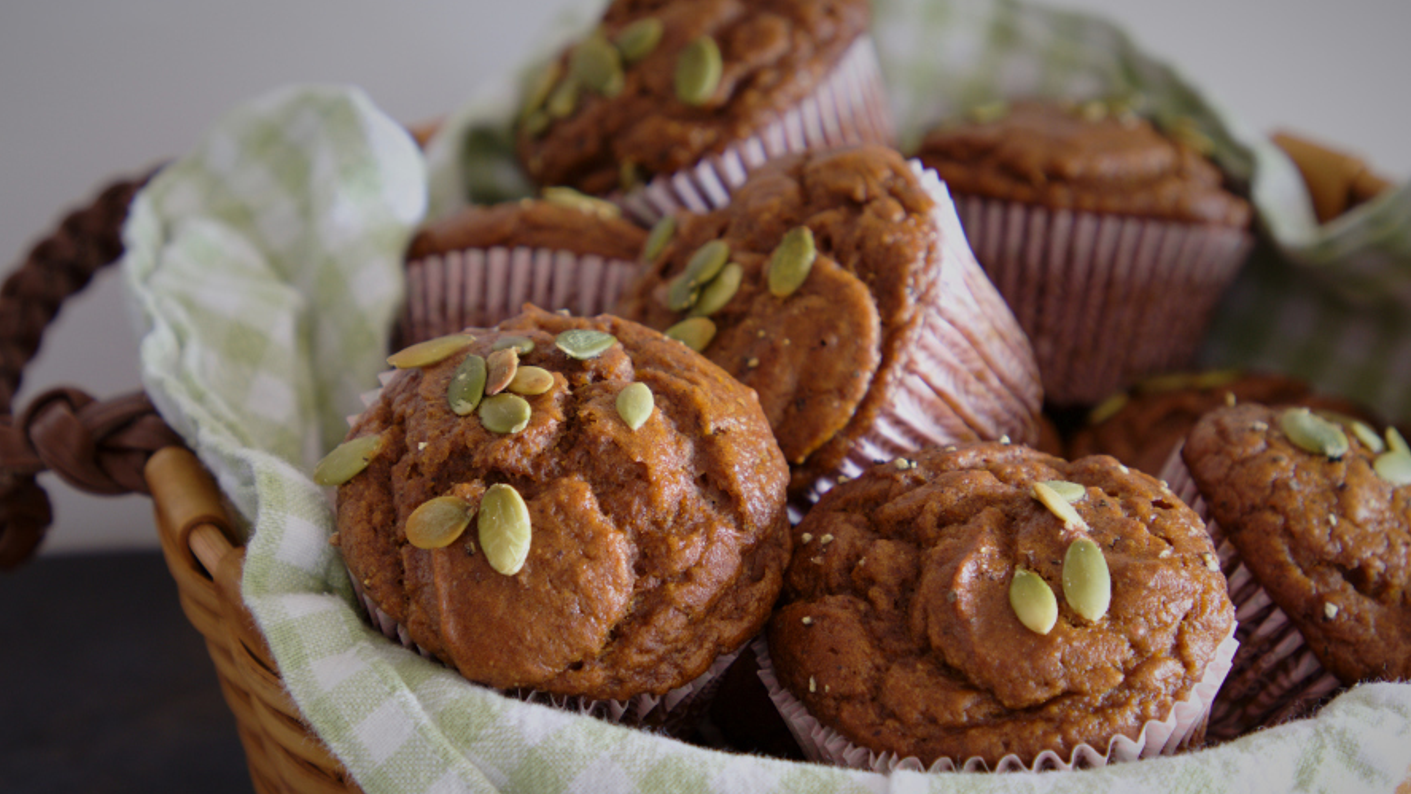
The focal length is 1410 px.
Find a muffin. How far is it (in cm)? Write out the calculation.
Pixel: (563, 509)
Endpoints: (322, 463), (788, 548)
Apparent size = √((788 - 322)² + (548 - 463)²) = 474 px
Real size ≈ 7.3 cm
Depth = focal length · real size / apparent size = 1410 · 7.3 / 474 = 21.7 cm
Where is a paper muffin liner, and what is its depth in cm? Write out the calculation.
Pixel: (1080, 758)
Endpoints: (792, 734), (1203, 724)
Apparent size = √((1203 - 792)² + (734 - 724)²) = 411 px
Real size ≈ 6.3 cm
Depth = focal length · real size / apparent size = 1410 · 6.3 / 411 = 21.6 cm
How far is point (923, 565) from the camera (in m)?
0.23
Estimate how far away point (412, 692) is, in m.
0.20
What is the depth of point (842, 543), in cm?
23.5
